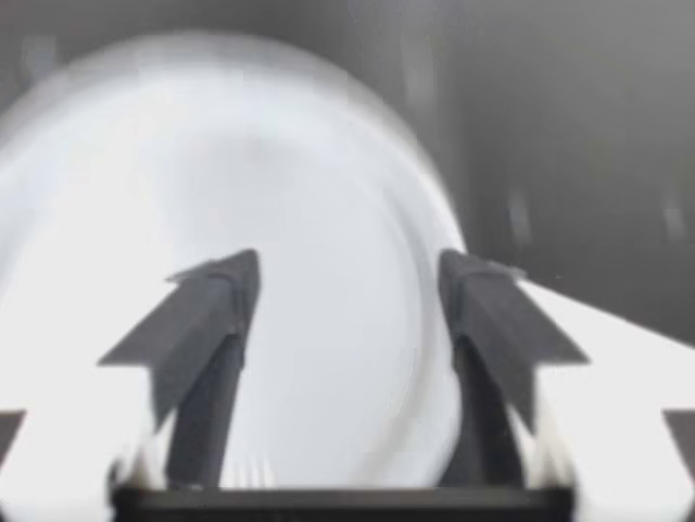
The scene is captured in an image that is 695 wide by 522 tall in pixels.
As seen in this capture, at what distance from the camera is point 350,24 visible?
39.8 cm

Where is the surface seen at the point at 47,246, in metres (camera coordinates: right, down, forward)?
(-0.146, -0.012, 0.341)

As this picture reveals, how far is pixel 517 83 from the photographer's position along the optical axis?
39.5cm

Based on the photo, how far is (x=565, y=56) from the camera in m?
0.404

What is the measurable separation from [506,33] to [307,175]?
0.151 metres

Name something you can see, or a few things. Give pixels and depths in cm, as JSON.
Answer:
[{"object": "plate", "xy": [326, 141], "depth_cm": 37.0}]

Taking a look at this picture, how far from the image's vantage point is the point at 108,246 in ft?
1.124

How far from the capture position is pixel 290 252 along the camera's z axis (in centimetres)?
34.8

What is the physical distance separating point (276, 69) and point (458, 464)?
0.227 metres

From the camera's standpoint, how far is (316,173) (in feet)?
1.194

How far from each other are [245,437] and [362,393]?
58mm

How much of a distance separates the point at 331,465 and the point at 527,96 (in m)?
0.231

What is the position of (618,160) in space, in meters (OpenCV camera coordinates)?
(0.153, -0.062, 0.385)

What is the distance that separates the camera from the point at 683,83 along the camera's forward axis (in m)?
0.405

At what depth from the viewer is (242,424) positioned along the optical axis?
31.8 centimetres
